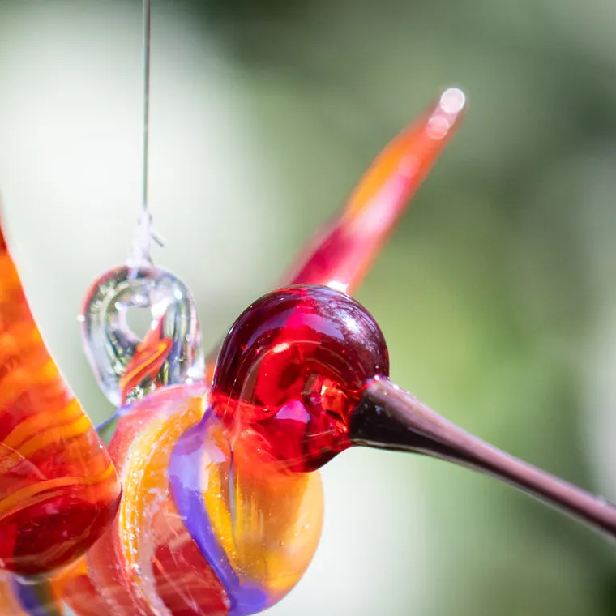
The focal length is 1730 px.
Q1. What is the true 3D distance from the glass hummingbird ornament at 155,462 to pixel 144,280 (cm)? Round it. Format: JSON
A1. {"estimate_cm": 2}

Q2. Figure out whether pixel 24,393 or the clear glass hook is nearer the camera. Format: JSON
A2. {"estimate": "pixel 24,393"}

Q3. Please report the distance between the lens and the glass hummingbird ornament. Answer in cm. Round it. Format: JSON
A3. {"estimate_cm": 14}

Q4. What is the distance between the clear glass hook at 147,350 and pixel 24,393, measured point to point (cm)? Round it. Format: JSON
A4. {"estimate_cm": 2}

Q5. Find the real distance, not the image one, between pixel 147,379 and pixel 165,598. Answer in cm. Round it. Format: JSON
A5. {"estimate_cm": 2}

Q6. Need depth of pixel 144,280 from the camera. Answer in cm. Round it. Format: JSON
A6. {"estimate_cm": 15}

Q7. What's the camera depth reading for pixel 147,379 (cm)? Round it. Format: JSON
A7. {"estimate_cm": 15}

Q8. Please verify whether the lens is less than 11 cm from pixel 165,598. Format: JSON
A8. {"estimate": false}

